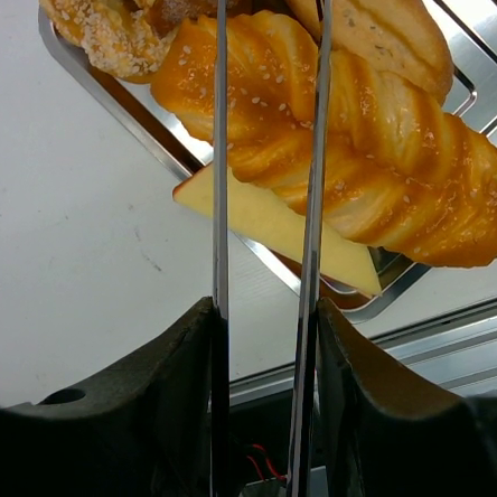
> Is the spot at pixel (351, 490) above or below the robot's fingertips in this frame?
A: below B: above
A
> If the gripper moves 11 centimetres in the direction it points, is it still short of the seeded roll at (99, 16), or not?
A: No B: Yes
B
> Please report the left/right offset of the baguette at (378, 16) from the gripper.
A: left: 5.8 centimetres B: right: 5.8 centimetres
B
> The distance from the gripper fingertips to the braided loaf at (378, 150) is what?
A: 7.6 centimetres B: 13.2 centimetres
B
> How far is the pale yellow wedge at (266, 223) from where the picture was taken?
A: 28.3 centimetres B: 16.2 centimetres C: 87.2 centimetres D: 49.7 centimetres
A
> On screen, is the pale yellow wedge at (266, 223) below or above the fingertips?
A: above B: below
A
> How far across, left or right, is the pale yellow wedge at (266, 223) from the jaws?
left: 1.0 centimetres
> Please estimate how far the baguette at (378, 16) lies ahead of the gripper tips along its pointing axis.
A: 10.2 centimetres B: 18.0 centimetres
B
